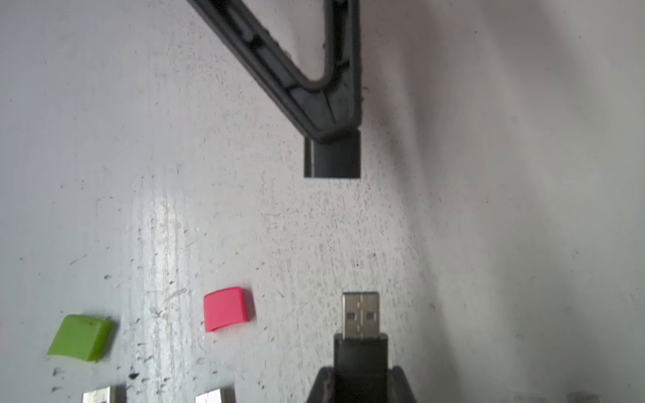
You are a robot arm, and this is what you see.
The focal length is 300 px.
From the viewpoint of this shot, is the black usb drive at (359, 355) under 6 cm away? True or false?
False.
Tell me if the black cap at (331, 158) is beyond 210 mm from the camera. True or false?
False.
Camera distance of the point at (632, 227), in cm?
Around 16.9 cm.
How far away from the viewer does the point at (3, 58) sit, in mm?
Around 216 mm.
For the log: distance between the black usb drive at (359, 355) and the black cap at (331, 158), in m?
Around 0.056 m.
